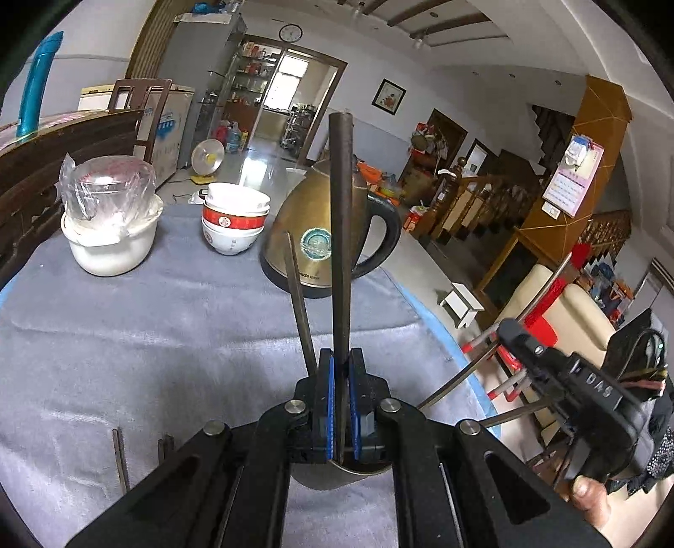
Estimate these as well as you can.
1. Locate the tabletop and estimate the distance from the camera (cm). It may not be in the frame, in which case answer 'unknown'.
x=168, y=329, 27.1 centimeters
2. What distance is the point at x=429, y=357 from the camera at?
42.8 centimeters.
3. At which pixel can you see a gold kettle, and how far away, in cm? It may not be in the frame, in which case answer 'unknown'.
x=319, y=235, 37.2 centimeters
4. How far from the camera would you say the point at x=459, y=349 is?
49.2 centimeters.
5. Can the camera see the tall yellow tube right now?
Nope.
